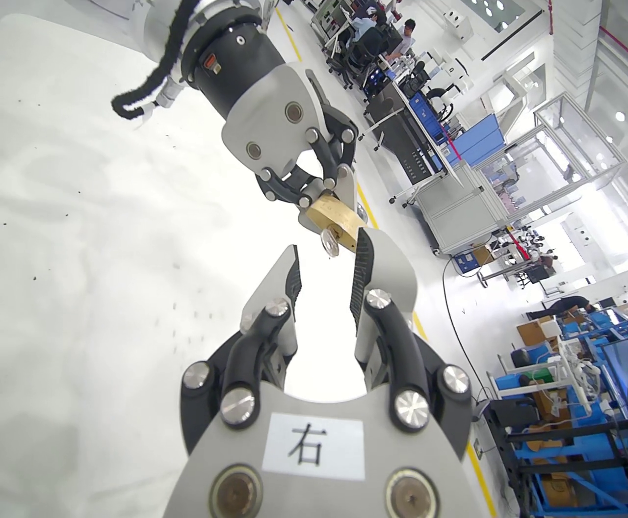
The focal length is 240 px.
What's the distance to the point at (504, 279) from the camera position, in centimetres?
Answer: 463.3 cm.
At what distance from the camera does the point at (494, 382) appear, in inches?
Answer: 89.4 in.
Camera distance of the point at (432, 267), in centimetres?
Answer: 265.6 cm.
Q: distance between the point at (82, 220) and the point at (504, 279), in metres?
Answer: 6.167 m.
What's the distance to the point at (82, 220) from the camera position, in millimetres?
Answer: 246 mm.
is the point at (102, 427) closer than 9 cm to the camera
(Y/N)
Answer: N.
